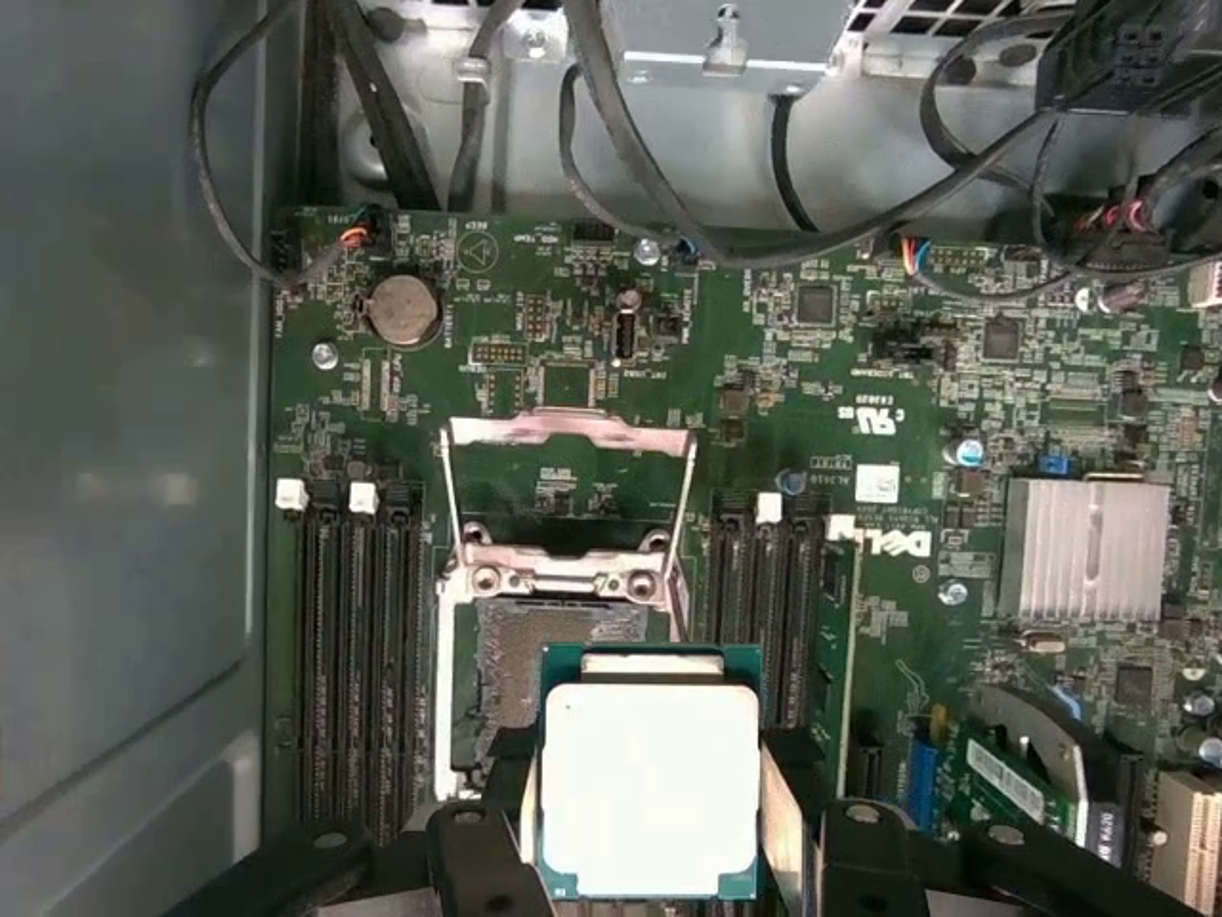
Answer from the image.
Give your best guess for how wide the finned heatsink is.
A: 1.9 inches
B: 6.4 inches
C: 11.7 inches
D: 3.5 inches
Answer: A
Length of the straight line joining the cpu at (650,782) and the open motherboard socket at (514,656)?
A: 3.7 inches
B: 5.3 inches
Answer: A
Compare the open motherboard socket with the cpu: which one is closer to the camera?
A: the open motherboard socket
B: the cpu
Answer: B
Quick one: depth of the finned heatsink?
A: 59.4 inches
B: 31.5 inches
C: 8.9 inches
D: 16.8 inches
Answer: C
